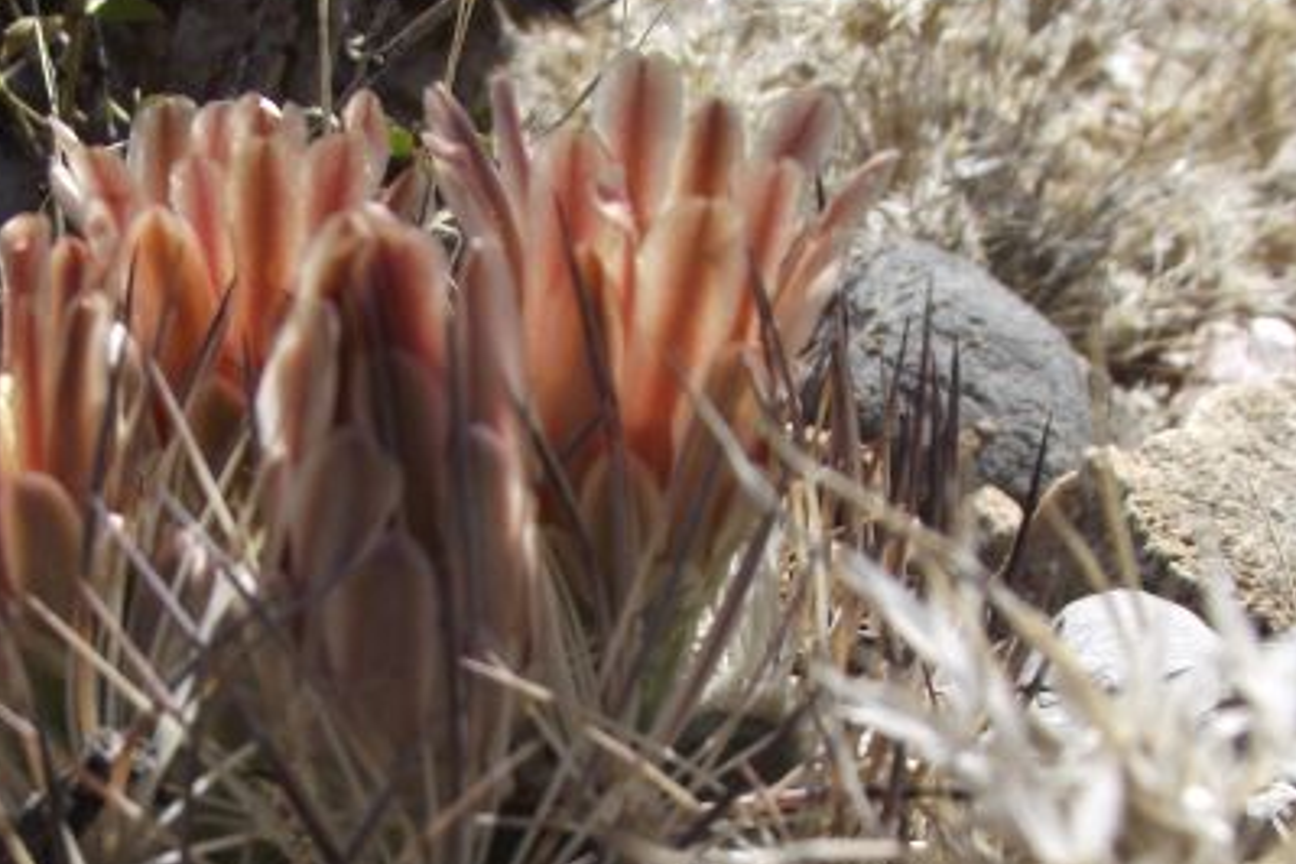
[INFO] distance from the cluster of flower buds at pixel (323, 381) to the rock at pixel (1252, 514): 0.198 m
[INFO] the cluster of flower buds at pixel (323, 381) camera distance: 0.210 m
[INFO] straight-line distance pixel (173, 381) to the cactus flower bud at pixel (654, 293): 0.037 m
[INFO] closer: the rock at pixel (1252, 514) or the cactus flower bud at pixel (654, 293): the cactus flower bud
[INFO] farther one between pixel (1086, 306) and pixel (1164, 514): pixel (1086, 306)
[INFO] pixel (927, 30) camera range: 0.466 m
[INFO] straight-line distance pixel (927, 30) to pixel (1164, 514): 0.115 m
